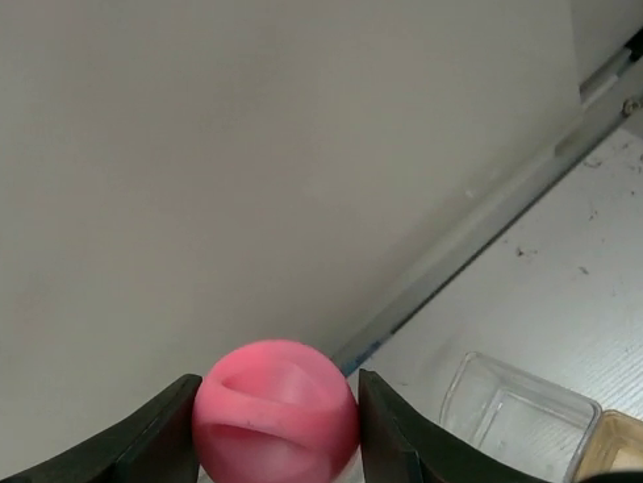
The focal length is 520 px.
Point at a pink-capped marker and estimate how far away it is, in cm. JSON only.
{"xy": [275, 417], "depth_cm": 11.1}
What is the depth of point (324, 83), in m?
0.239
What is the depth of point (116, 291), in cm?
26.1
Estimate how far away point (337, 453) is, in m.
0.118
